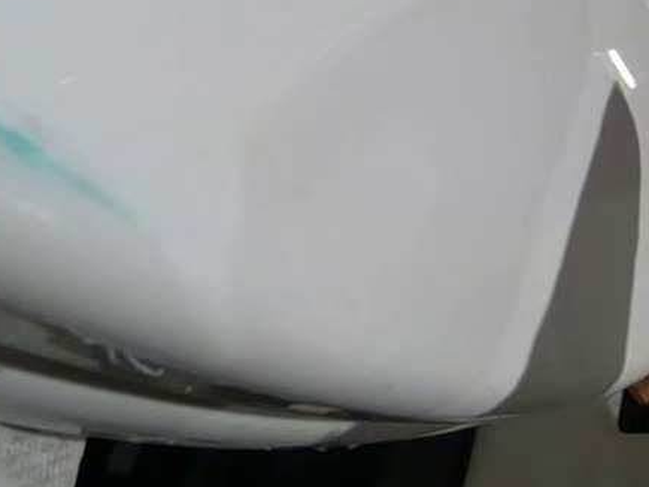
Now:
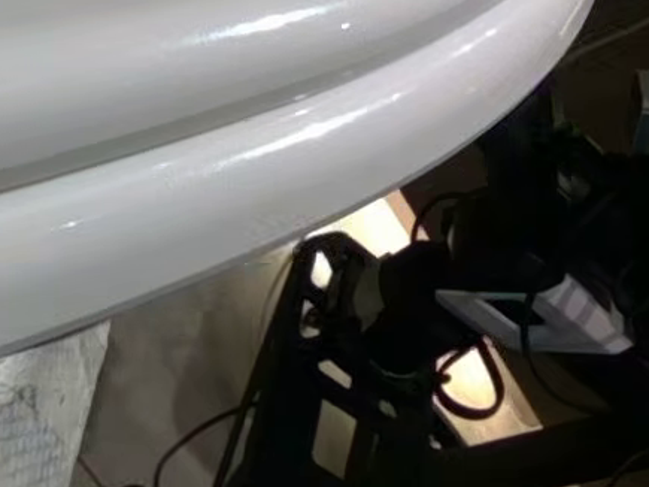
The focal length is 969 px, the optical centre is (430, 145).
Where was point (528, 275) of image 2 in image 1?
out of view
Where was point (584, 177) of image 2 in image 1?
out of view
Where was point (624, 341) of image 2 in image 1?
out of view
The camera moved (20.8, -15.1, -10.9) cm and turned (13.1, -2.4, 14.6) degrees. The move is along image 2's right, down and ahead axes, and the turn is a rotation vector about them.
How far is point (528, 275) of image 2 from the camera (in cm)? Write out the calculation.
In image 1: out of view, so can't triangulate
Depth by eye ≈ 60.7 cm
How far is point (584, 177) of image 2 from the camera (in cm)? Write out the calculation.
In image 1: out of view, so can't triangulate
Depth by eye ≈ 57.9 cm
